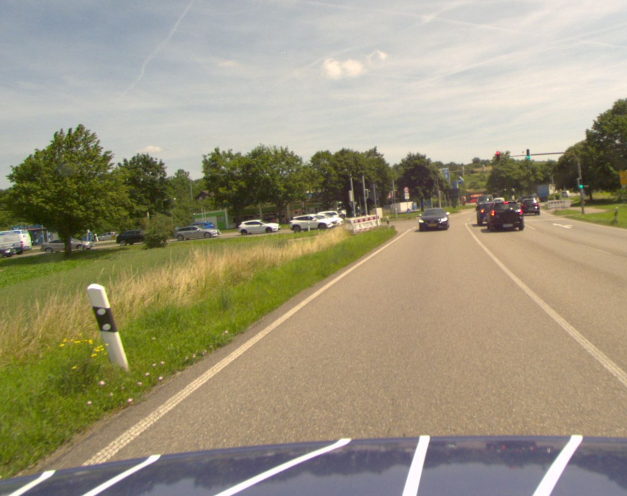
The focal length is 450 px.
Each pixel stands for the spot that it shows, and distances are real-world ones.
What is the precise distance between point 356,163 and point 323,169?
205 inches

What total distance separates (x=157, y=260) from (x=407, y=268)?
70.0ft

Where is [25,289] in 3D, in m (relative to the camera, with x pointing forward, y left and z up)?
(24.54, 12.38, -1.72)

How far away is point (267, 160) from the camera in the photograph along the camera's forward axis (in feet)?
223

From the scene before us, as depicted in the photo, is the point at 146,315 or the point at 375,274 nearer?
the point at 146,315

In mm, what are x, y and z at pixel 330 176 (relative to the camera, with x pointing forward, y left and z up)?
(72673, -3297, 11372)

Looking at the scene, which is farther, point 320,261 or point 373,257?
point 373,257

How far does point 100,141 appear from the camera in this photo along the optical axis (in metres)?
46.0

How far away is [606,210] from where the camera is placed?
36215mm

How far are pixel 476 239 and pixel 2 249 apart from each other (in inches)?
1949

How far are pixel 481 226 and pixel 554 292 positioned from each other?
22305 millimetres

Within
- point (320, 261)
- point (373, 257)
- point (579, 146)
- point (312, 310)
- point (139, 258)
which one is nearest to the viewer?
point (312, 310)

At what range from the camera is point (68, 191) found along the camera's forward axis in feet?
135

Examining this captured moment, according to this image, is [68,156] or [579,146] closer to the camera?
[68,156]

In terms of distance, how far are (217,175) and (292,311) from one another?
6154 cm

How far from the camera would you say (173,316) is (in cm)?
763

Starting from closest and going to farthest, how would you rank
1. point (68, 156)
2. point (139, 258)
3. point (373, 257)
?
point (373, 257)
point (139, 258)
point (68, 156)

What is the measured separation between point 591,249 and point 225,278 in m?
10.9

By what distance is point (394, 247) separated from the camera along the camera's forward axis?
61.8ft

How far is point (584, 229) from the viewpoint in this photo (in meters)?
20.4

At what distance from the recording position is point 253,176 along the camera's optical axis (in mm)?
67326

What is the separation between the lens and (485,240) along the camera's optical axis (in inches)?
740

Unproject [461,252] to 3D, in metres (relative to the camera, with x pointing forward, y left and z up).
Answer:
(15.04, -5.21, -0.19)
